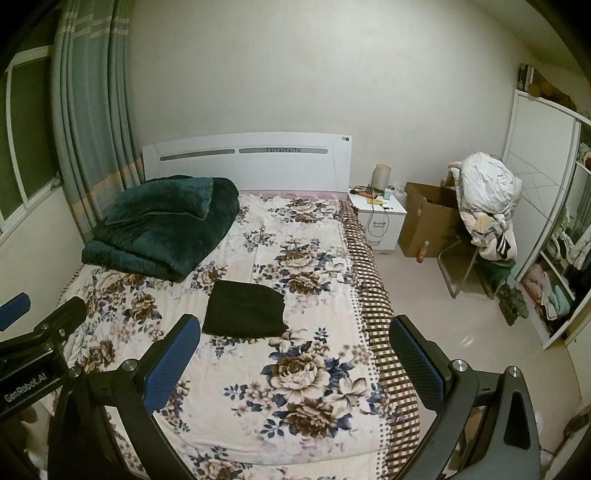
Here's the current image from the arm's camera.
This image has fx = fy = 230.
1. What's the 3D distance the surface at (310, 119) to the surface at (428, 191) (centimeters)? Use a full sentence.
The segment joining the surface at (310, 119) and the surface at (428, 191) has a length of 129.6 cm.
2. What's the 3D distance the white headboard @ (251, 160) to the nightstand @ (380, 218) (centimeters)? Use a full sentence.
The segment joining the white headboard @ (251, 160) and the nightstand @ (380, 218) has a length of 110.6 cm.
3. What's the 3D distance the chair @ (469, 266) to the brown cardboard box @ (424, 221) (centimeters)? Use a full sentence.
The segment joining the chair @ (469, 266) and the brown cardboard box @ (424, 221) has a length of 53.1 cm.
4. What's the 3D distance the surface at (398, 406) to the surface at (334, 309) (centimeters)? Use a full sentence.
The segment joining the surface at (398, 406) and the surface at (334, 309) has a length of 46.1 cm.
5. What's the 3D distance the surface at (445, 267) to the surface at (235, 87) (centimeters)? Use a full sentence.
The segment joining the surface at (445, 267) and the surface at (235, 87) has a length of 234.4 cm.
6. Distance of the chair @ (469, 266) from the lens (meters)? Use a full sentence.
The distance from the camera to the chair @ (469, 266) is 1.353 m.
